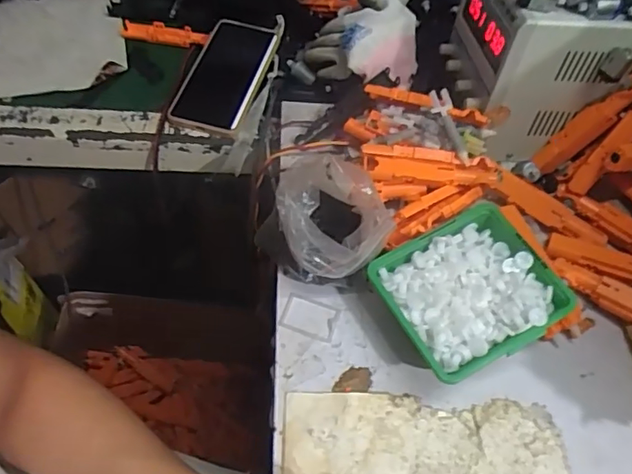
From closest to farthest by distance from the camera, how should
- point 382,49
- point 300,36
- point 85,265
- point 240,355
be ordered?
point 382,49 → point 300,36 → point 240,355 → point 85,265

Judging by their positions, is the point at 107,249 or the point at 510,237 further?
the point at 107,249

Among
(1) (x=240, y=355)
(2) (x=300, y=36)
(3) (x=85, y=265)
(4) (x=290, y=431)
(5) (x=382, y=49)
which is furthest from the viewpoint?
(3) (x=85, y=265)

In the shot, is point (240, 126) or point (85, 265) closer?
point (240, 126)

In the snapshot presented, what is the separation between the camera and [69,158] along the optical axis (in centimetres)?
56.1

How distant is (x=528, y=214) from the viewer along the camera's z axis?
49.7cm

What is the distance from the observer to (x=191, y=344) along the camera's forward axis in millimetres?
970

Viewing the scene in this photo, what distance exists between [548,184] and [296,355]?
0.939ft

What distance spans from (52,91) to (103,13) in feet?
0.48

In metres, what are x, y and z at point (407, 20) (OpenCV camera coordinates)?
(0.093, -0.219, 0.541)

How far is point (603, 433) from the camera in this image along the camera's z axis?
0.41 m

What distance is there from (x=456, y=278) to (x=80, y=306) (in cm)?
66.9

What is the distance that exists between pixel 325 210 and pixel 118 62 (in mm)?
330

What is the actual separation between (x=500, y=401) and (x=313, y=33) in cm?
46.0

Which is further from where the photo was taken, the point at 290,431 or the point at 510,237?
the point at 510,237

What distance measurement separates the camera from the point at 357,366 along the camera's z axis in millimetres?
421

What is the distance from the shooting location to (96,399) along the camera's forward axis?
383 millimetres

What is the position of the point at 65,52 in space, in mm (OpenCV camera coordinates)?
(-289, -213, 618)

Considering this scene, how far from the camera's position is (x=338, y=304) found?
0.45m

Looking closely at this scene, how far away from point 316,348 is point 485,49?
0.32 meters

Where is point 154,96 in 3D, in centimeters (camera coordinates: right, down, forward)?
(-17.6, -15.3, 58.4)

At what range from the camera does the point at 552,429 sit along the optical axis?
16.00 inches

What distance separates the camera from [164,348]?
986 millimetres
